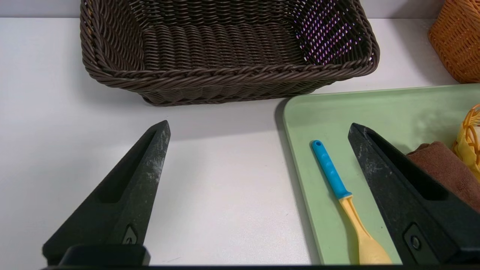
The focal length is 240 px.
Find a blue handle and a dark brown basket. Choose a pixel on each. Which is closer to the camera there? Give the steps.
Blue handle: at (340, 191), depth: about 28.0 cm
Dark brown basket: at (187, 51), depth: about 34.1 cm
Depths: 28.0 < 34.1
Closer to the camera: blue handle
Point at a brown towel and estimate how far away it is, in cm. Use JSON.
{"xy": [434, 158], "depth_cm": 26.1}
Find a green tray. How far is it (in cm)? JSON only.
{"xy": [415, 115], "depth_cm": 36.0}
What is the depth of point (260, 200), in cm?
27.8
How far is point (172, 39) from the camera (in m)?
0.348
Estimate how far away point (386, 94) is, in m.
0.367
